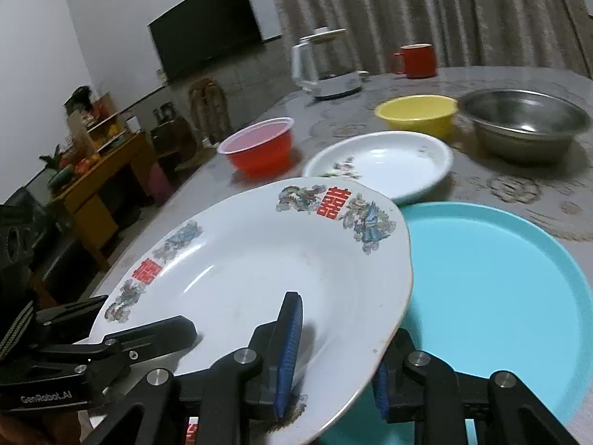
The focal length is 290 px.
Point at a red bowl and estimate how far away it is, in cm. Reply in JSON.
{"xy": [260, 149], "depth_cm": 36.0}
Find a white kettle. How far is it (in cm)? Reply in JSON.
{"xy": [323, 70], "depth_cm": 63.7}
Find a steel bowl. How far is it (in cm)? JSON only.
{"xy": [514, 121], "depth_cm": 32.7}
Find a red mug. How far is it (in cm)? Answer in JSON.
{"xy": [417, 57], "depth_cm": 63.0}
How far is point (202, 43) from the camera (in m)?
1.809
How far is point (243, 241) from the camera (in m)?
0.195
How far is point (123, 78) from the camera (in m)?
2.127
